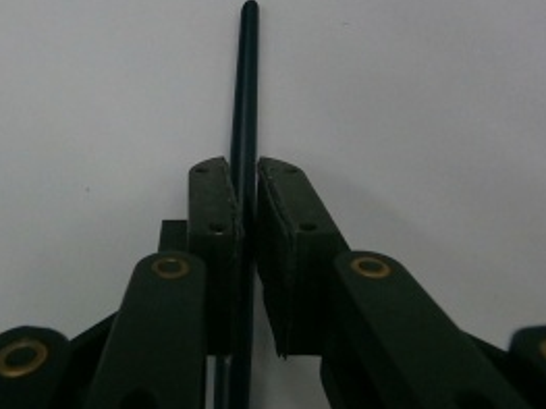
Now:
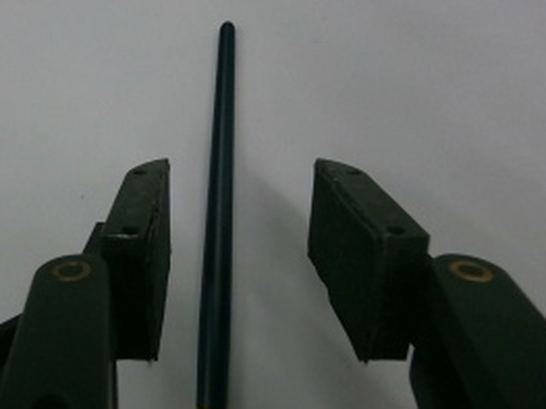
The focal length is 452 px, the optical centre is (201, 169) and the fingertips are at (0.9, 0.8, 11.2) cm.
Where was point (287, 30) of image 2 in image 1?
[313, 14]
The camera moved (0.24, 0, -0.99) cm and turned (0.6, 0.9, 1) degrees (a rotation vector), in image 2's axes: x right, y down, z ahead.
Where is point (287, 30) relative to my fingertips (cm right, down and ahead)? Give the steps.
Same point in image 1: (313, 14)
Lens distortion: small
Corrected for the turn = (313, 14) rotated by (-0.6, -0.9, -1) degrees = (302, 18)
Disparity in x = 302 - 287 = 15 px
Pixels from centre = 302 - 201 = 101 px
Depth = (focal length * move right - pixels from centre * move ahead) / disparity = (452 * 0.24 - 101 * (-0.99)) / 15 = (108.48 - (-99.99)) / 15 = 208.47 / 15 = 13.9 cm
Right of the camera = (x - centre x) * depth / focal length = (287 - 201) * 13.9 / 452 = 2.6 cm
Down from the camera = (y - centre y) * depth / focal length = (30 - 169) * 13.9 / 452 = -4.3 cm
From the fingertips = (right, down, depth) - fingertips = (2.6, -4.3, 13.9) - (0.9, 0.8, 11.2) = (1.7, -5.1, 2.7) cm
Between the fingers? no
